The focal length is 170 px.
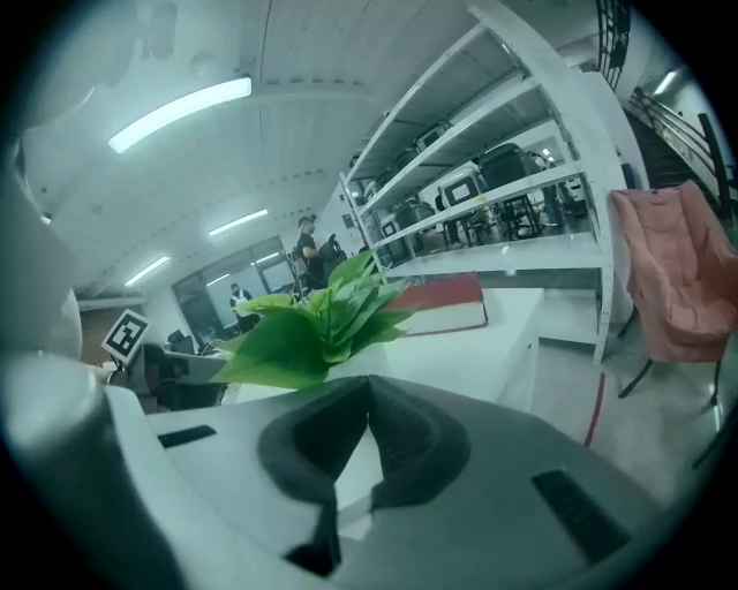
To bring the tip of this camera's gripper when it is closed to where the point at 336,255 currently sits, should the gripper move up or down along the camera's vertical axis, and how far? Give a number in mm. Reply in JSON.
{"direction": "up", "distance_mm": 321}

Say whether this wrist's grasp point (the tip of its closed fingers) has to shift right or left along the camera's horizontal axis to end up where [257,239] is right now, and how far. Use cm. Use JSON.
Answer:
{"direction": "left", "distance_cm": 292.3}

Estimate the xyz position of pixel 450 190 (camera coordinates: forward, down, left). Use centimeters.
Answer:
(103.2, -70.2, -56.5)

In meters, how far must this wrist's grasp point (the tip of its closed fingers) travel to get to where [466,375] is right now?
0.148

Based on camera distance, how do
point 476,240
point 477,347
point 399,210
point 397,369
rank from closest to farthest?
point 477,347 → point 397,369 → point 399,210 → point 476,240

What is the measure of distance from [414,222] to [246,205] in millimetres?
3311

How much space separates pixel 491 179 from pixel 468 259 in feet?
2.000

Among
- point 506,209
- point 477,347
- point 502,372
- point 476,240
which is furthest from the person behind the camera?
point 476,240

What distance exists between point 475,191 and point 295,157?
2.707m

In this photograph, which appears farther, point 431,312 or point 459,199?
point 459,199

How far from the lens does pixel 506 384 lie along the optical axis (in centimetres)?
14.0

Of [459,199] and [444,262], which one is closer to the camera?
[459,199]

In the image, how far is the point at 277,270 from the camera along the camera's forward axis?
4364 millimetres

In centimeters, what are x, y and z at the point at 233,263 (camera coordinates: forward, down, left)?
(393.4, -78.1, 360.2)

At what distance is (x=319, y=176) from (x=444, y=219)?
3.066 metres

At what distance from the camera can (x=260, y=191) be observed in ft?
8.674

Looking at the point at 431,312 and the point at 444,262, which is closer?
the point at 431,312

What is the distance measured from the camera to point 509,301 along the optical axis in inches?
10.49

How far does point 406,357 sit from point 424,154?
1.213 metres

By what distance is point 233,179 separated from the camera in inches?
76.89

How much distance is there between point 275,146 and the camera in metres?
1.791

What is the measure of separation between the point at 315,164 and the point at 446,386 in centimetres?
358.1

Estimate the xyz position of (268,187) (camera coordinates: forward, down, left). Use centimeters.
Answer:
(264.2, -193.4, 183.7)

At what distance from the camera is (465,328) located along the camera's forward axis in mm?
257

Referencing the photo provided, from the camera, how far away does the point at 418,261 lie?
1.954 metres

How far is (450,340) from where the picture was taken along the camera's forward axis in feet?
0.824

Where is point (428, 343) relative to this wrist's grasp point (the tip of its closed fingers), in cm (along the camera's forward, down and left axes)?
(16.3, 3.1, -10.5)
